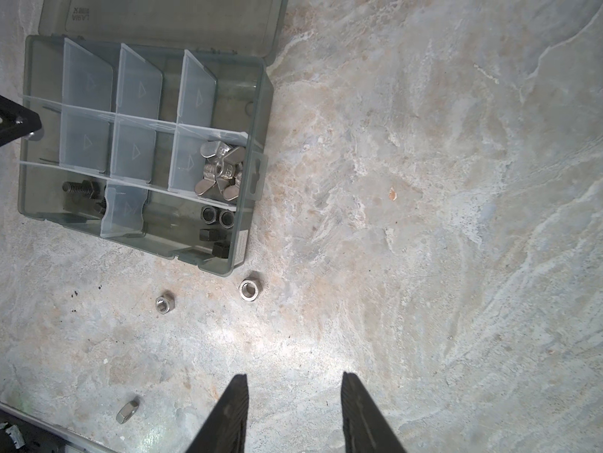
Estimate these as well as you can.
Measured horizontally, which is nearer the right border of the photo: the lid or the black screw @ (86, 187)?
A. the lid B. the black screw
A.

Would a left-to-right scan of this photo reach the lid before the silver nut @ (129, 409)?
A. no B. yes
A.

Using clock directions with 12 straight ahead, is the silver nut @ (129, 409) nearer 9 o'clock or 3 o'clock for someone behind the camera facing the same way?
A. 3 o'clock B. 9 o'clock
B.

Does the left side of the frame lie nearer to the black screw @ (86, 187) than the right side does?
A. yes B. no
A.

Reading the image line by line, starting at the top like a page of text, which of the lid or the black screw @ (86, 187) comes earlier?
A. the lid B. the black screw
A.

